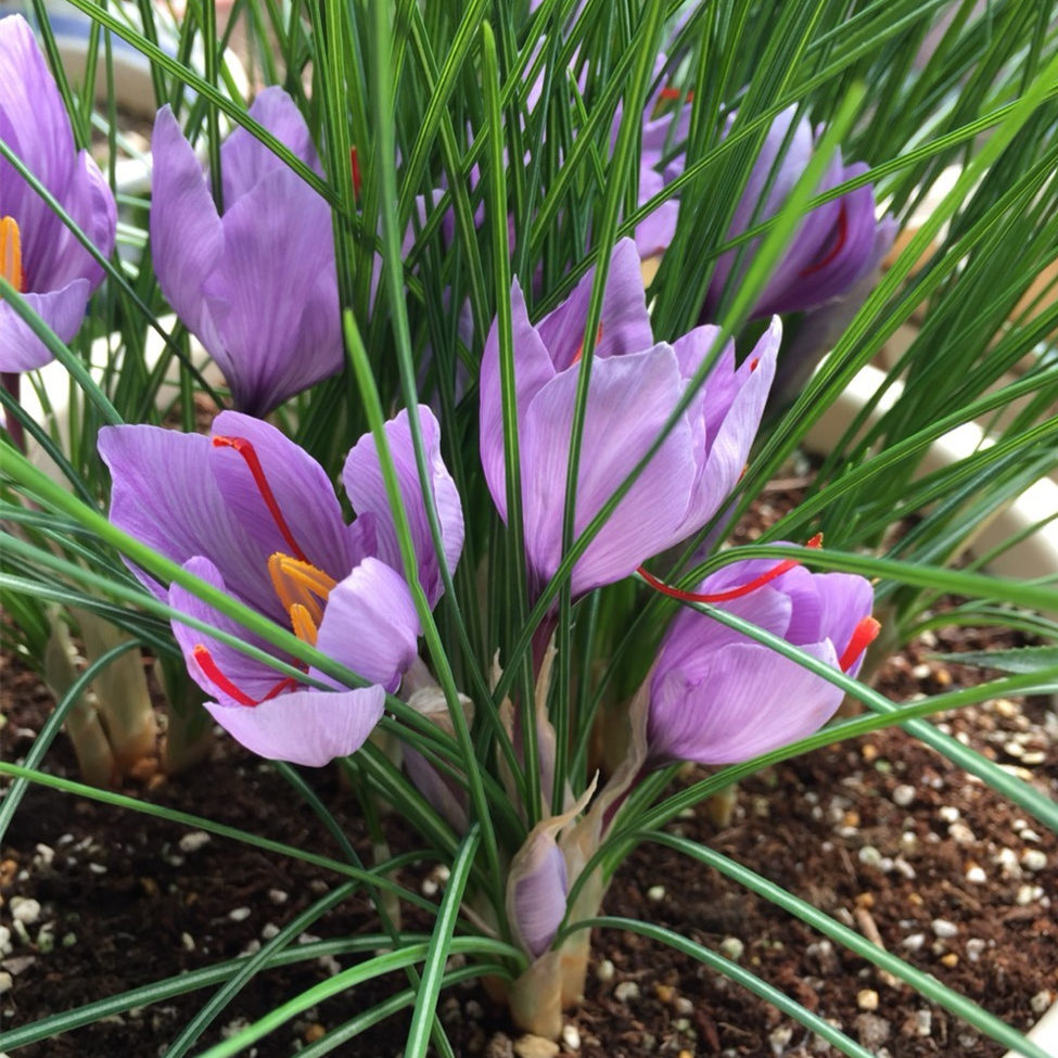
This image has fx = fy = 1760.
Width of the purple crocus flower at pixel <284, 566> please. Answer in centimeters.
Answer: About 4.7 cm, judging by the image.
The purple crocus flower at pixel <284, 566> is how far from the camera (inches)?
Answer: The depth is 9.1 in.
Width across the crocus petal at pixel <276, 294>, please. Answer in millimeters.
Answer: My estimate is 19 mm.
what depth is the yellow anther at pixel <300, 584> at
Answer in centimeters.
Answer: 23.5 cm or so.
